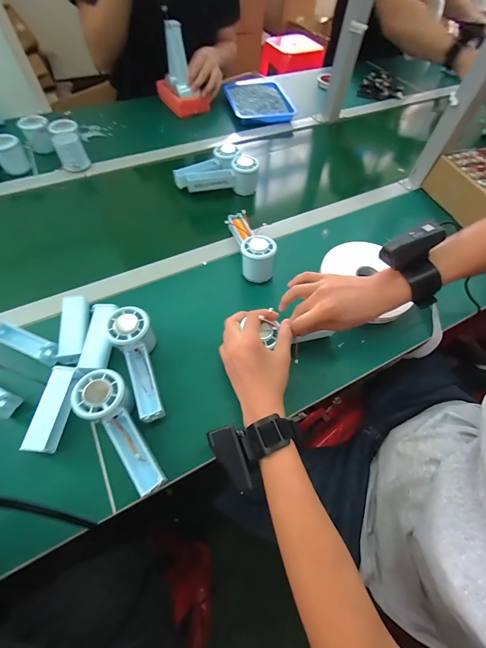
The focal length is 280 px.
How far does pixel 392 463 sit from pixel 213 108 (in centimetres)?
94.8

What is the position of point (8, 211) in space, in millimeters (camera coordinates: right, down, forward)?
(-733, -351, 867)

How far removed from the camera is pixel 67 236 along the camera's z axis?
0.973 m

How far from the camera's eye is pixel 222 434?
0.303 m

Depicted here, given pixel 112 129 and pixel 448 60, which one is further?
pixel 448 60

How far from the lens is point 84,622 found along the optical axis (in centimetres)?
34.5

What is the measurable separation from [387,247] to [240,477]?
306 millimetres

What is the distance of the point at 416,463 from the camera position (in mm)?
349

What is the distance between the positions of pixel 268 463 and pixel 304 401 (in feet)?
0.408

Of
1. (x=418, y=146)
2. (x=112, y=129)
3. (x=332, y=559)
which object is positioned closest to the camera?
(x=332, y=559)

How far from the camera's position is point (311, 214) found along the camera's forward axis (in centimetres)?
59.1

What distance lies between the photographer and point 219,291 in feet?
1.570

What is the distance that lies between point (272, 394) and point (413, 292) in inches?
8.61

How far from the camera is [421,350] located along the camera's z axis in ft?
1.557

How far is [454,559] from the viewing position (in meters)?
0.234

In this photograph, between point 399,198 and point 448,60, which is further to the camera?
point 448,60

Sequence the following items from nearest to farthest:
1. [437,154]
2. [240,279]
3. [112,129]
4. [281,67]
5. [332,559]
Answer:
1. [332,559]
2. [240,279]
3. [437,154]
4. [112,129]
5. [281,67]

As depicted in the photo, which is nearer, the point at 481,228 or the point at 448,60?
the point at 481,228

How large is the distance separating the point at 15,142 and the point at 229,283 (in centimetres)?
55.0

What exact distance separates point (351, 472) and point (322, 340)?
21.5 centimetres

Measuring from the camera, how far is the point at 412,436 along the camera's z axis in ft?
1.246

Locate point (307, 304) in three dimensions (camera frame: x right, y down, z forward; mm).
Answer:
(89, -27, 381)

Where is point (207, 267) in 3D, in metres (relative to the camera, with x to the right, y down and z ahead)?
(-0.063, -0.102, 0.499)
